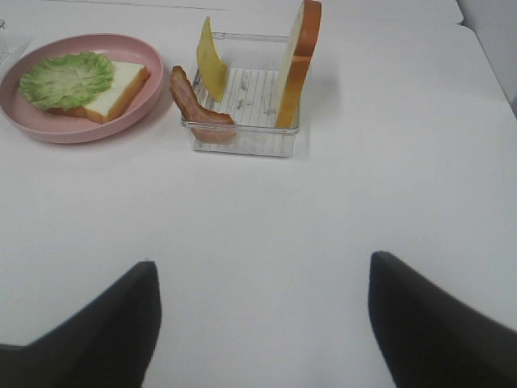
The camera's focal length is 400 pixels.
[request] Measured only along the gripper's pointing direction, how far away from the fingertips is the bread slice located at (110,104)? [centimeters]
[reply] The bread slice located at (110,104) is 39.6 centimeters ahead.
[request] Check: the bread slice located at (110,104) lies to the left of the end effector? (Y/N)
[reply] Y
